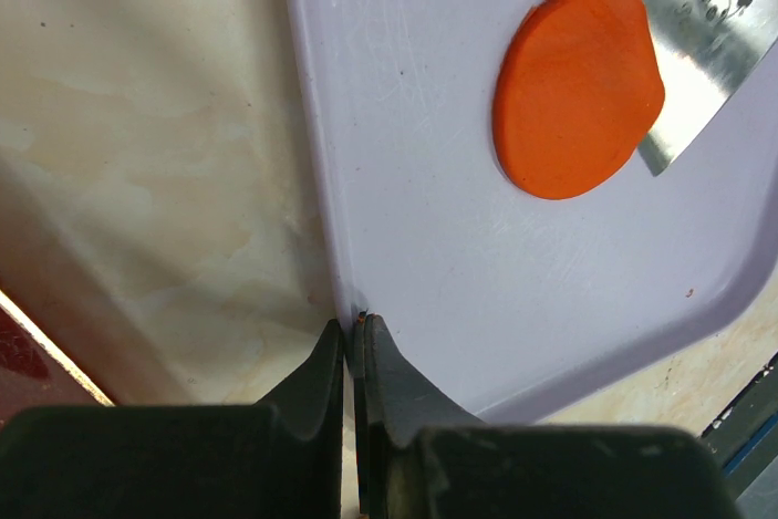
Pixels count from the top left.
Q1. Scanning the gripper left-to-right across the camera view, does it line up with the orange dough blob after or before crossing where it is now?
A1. after

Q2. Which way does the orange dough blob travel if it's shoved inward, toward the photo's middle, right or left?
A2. left

